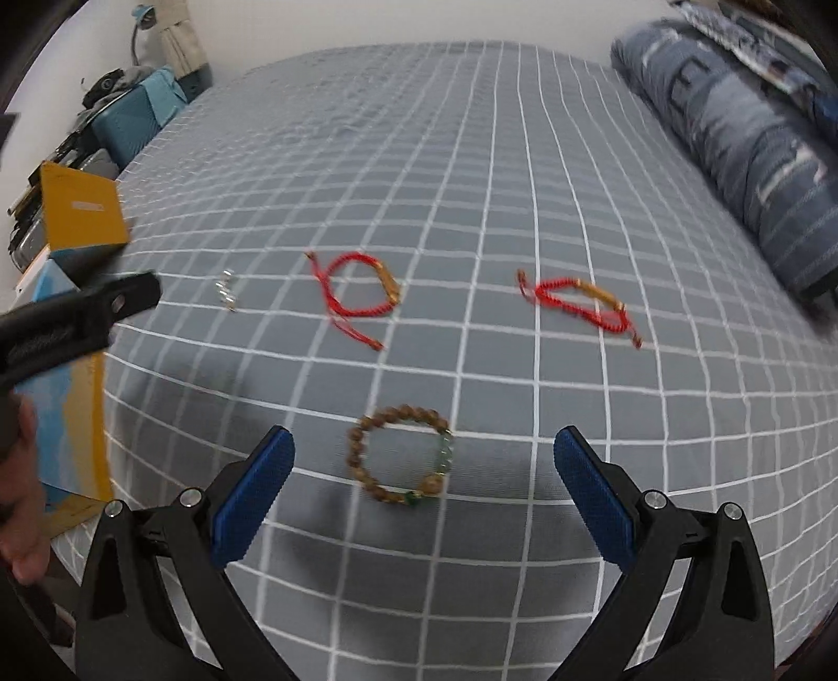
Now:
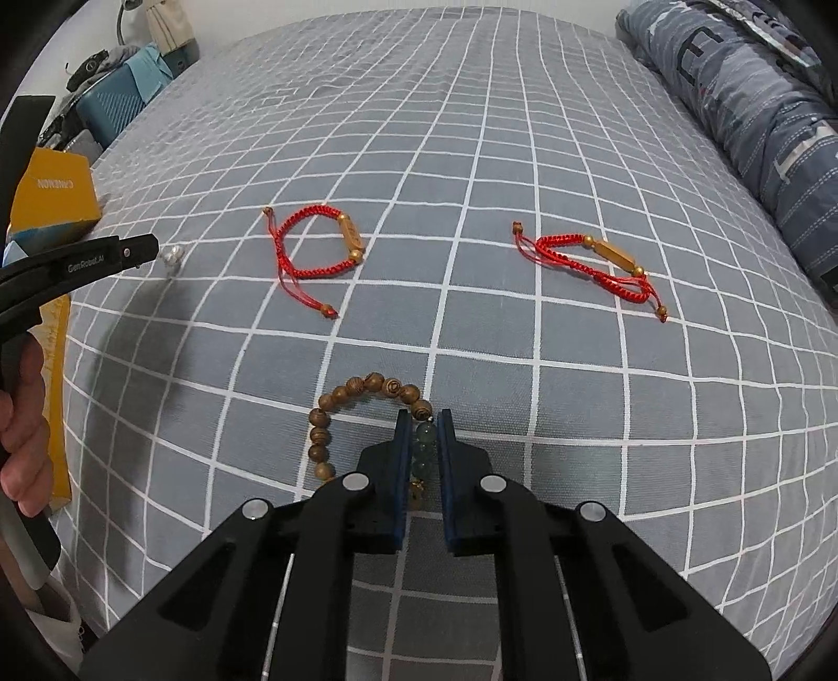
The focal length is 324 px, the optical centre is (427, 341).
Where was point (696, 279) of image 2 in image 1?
[672, 309]
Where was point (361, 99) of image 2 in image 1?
[379, 144]
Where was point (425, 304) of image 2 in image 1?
[450, 339]
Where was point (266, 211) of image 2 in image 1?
[309, 254]
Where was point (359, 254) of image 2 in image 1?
[396, 298]
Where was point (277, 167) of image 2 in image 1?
[310, 210]
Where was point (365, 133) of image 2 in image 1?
[388, 182]
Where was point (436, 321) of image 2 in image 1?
[459, 353]
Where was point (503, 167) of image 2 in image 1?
[509, 216]
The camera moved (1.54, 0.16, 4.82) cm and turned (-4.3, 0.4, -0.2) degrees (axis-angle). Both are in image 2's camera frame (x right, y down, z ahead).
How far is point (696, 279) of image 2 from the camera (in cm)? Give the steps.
Match in image 1: (672, 309)
Lens distortion: too large to triangulate
Depth: about 16.8 cm
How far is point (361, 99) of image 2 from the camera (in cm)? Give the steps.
Match in image 1: (379, 144)
Lens distortion: too large to triangulate
Depth: about 31.6 cm
